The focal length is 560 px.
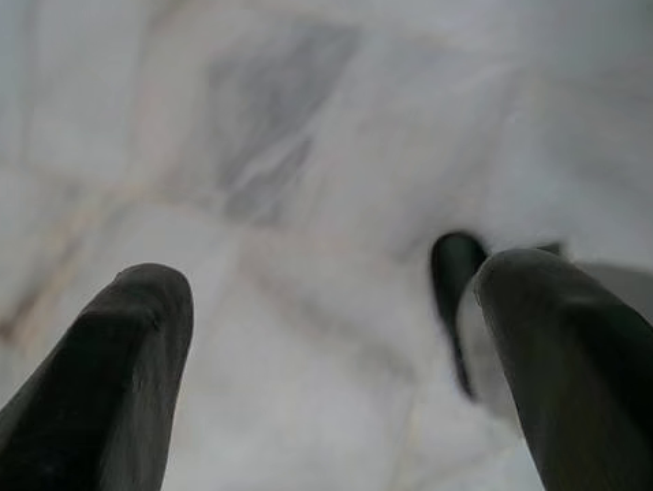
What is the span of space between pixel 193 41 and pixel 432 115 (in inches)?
11.51

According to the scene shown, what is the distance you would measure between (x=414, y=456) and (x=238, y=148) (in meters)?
0.421

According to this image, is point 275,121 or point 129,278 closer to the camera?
point 129,278

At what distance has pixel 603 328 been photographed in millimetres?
70

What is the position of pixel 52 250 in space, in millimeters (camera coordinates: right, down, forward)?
(-360, 7, 706)

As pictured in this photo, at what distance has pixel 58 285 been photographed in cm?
70.8

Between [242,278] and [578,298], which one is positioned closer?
[578,298]

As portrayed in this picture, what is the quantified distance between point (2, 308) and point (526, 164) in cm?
70.2

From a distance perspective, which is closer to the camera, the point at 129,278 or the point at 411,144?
the point at 129,278

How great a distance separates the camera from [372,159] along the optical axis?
63.5cm

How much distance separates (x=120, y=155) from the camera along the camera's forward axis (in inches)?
26.42

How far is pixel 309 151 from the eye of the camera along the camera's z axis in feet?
2.108

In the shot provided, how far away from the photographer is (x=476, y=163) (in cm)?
62.3

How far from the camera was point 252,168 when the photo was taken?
0.652 meters

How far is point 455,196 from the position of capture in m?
0.629

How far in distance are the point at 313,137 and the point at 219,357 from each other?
293 millimetres

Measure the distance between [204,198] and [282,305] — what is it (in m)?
0.160

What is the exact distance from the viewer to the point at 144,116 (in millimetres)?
661

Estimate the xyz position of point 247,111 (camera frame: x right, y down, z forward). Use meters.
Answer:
(-0.093, -0.158, 0.645)

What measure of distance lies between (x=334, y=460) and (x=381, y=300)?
0.677 feet

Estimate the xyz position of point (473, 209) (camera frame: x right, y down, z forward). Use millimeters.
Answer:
(165, -40, 628)
